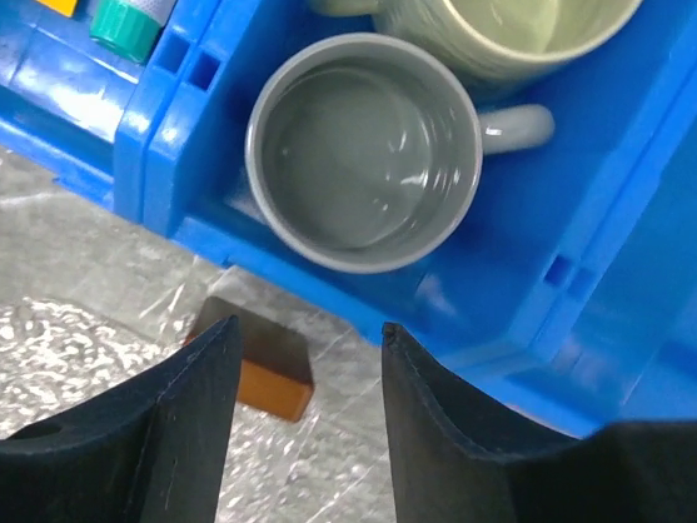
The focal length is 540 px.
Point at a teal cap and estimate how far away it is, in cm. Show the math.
Pixel: (125, 30)
Edge pixels: (112, 50), (134, 8)
Size in pixels = √((134 − 112)² + (50 − 8)²) = 47 px
Physical size ≈ 2.1 cm
Distance from the camera = focal length × physical size ÷ size in pixels = 540 × 2.1 ÷ 47 = 24.1 cm
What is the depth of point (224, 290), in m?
0.300
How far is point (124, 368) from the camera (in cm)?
30.2
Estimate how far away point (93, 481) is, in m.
0.058
